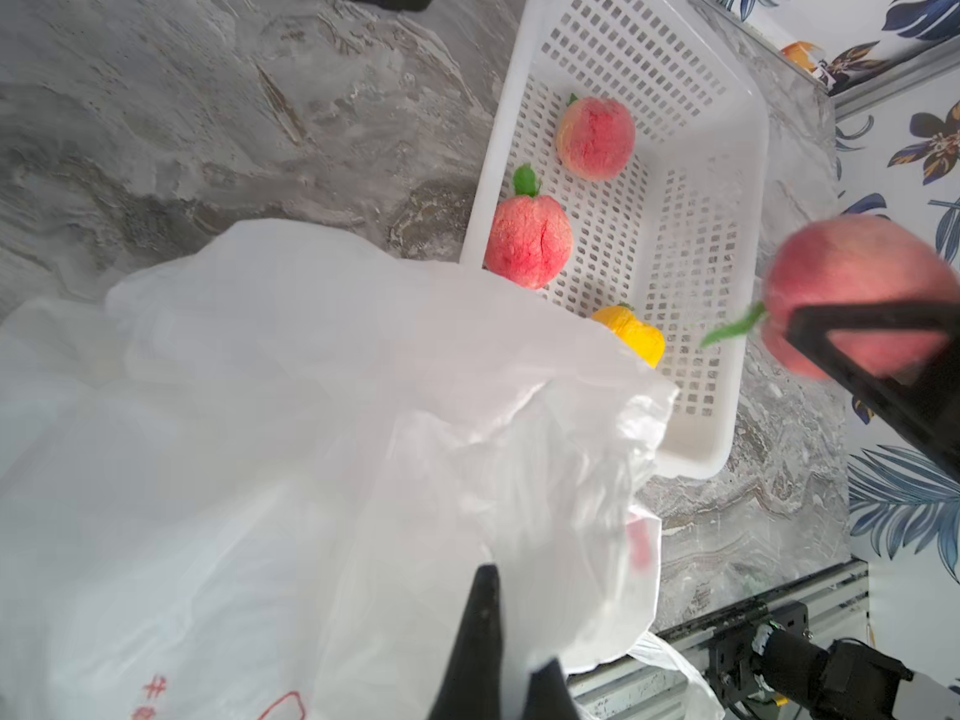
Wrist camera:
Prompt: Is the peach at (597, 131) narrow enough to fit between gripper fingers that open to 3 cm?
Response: Nope

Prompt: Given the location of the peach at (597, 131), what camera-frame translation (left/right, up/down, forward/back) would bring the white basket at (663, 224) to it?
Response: Left by 9.7 cm / up by 4.4 cm / back by 10.8 cm

